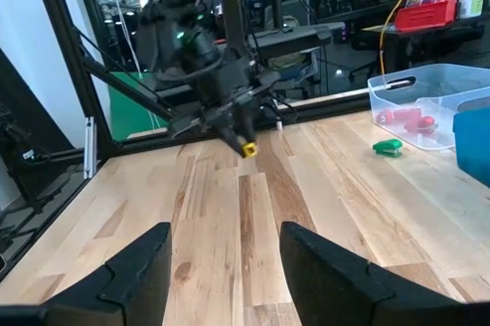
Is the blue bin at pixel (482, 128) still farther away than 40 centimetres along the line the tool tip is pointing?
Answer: no
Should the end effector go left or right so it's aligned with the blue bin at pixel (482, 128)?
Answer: Pretty sure it's right.
